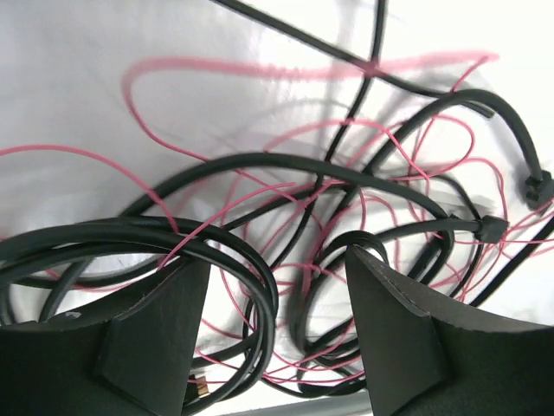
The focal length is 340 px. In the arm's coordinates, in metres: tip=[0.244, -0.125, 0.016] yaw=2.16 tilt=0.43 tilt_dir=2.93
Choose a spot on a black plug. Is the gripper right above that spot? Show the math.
Black plug: at (493, 227)
Going straight down, the gripper lands at: (268, 239)
Offset right in the image ≈ 0.130 m
Offset up in the image ≈ -0.017 m, after correcting for the viewing angle (in raw pixels, the point is above the landing spot)
Image right, in the arm's axes = (cos(yaw), sin(yaw)) = (cos(2.16), sin(2.16)) = (-0.556, 0.831)
Image up, in the arm's axes = (-sin(yaw), cos(yaw)) = (-0.831, -0.556)
Move = offset right * image right + offset up * image up = 0.130 * (-0.556, 0.831) + (-0.017) * (-0.831, -0.556) = (-0.058, 0.117) m
Target = tip + move = (0.244, -0.125) + (-0.058, 0.117) = (0.186, -0.008) m
Length of the move = sqrt((-0.058)^2 + 0.117^2) = 0.131 m
Lined up (within 0.02 m)? 0.131 >= 0.02, so no
